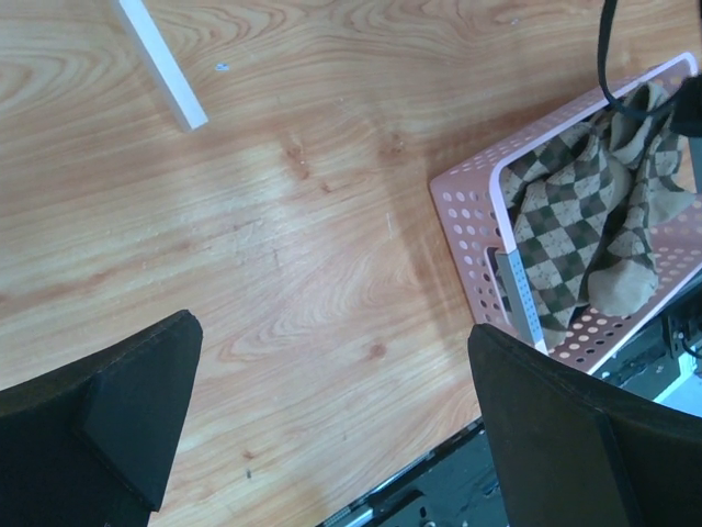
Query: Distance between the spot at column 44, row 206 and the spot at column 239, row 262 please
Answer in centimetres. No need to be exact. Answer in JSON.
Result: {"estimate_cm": 12}
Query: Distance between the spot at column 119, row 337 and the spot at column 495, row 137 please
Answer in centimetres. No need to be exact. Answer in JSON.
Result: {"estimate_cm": 36}
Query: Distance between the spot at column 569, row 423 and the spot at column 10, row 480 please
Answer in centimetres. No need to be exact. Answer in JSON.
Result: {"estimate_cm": 9}
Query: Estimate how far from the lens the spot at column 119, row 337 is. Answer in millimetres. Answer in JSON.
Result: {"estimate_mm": 296}
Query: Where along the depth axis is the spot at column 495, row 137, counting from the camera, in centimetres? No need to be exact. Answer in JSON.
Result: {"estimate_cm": 45}
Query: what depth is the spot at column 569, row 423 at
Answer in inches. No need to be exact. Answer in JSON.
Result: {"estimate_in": 3}
